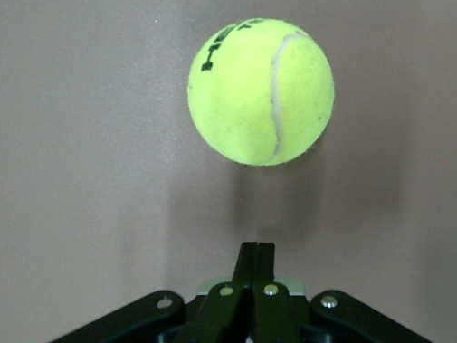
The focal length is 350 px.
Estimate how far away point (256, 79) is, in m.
0.134
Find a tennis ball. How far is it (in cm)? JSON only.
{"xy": [261, 85], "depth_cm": 13.4}
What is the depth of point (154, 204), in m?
0.189
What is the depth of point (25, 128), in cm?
17.9
